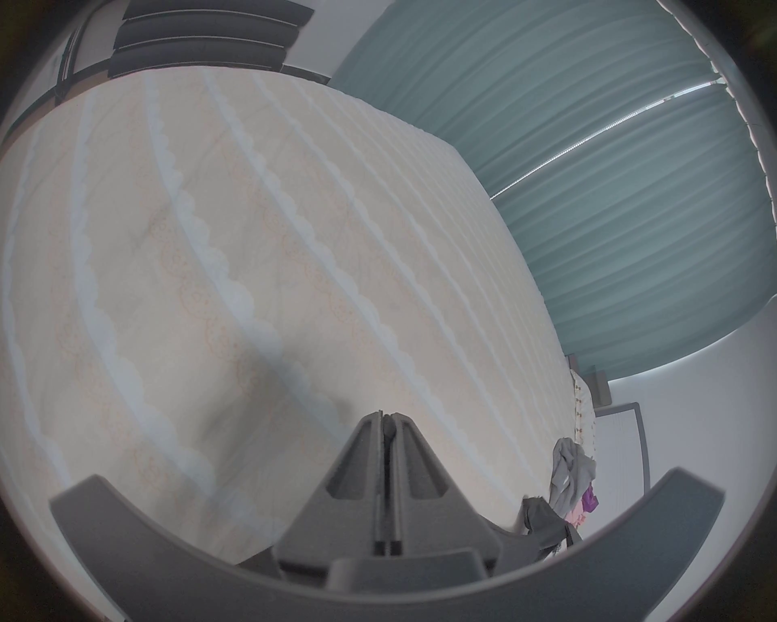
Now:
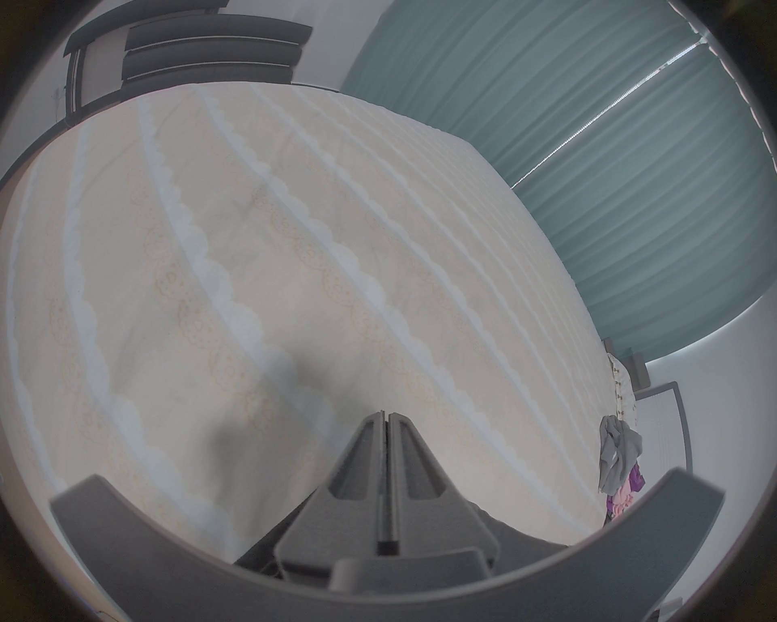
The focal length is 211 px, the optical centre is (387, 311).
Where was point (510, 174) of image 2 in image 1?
[493, 184]
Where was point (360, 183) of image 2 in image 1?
[292, 192]
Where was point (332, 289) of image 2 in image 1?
[220, 338]
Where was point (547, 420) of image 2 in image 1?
[489, 461]
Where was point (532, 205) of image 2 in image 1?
[510, 217]
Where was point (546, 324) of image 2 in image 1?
[503, 353]
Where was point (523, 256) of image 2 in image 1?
[490, 275]
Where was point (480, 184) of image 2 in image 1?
[455, 193]
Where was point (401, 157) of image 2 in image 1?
[360, 159]
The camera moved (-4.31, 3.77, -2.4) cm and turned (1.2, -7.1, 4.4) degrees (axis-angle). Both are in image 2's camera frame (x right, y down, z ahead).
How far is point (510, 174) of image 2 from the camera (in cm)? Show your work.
Match in image 1: (493, 184)
Lens distortion: too large to triangulate
Estimated depth ≈ 105.3 cm
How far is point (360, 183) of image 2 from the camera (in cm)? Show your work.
Match in image 1: (292, 192)
Lens distortion: too large to triangulate
Estimated depth ≈ 19.8 cm
